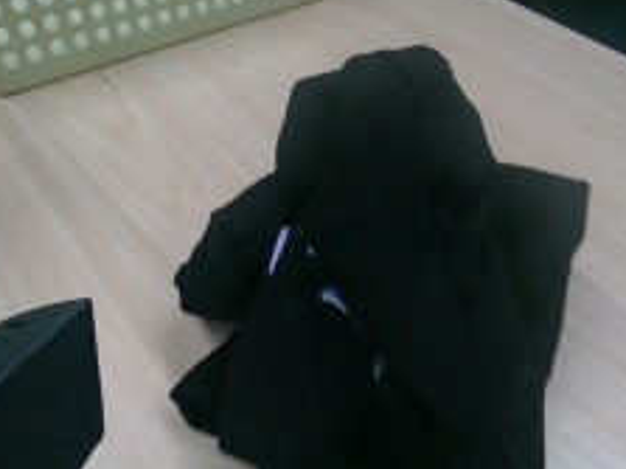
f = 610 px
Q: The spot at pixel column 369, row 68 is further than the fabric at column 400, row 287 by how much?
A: 4.1 cm
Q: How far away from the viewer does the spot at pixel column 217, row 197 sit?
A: 33.1 cm
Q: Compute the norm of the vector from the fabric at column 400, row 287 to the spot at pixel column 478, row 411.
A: 4.3 cm
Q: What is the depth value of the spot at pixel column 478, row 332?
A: 17.5 cm
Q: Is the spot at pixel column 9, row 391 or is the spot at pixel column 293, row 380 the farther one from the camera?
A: The spot at pixel column 293, row 380
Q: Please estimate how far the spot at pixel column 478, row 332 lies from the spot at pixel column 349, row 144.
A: 7.6 cm
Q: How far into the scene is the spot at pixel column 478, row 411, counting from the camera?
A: 16.5 cm
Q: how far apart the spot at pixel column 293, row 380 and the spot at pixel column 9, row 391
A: 13.5 cm
